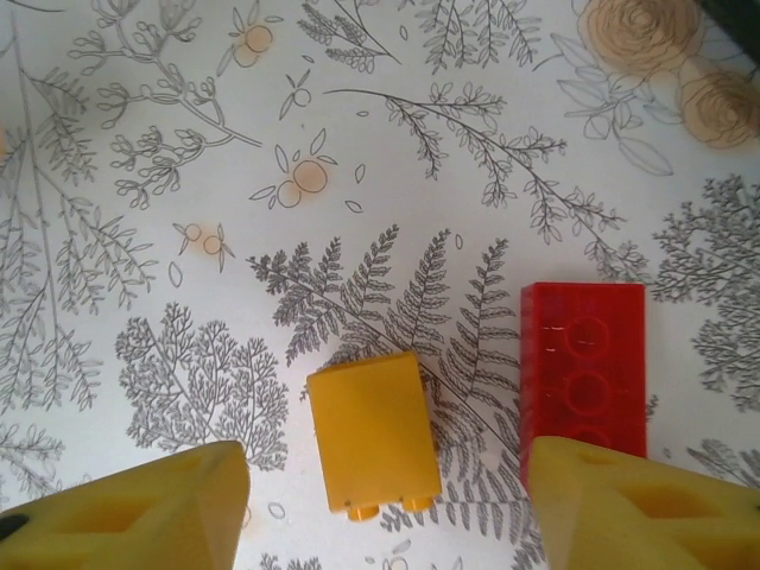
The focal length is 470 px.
If x-coordinates increased from the right edge toward the left edge, would the yellow lego brick at (368, 403) have a lower x-coordinate than the red lego brick at (582, 344)?
Answer:
no
Suppose the red lego brick at (582, 344) leans over sideways onto the yellow lego brick at (368, 403). Which side of the red lego brick at (582, 344) should be propped, right or left, camera's view?
Answer:
left
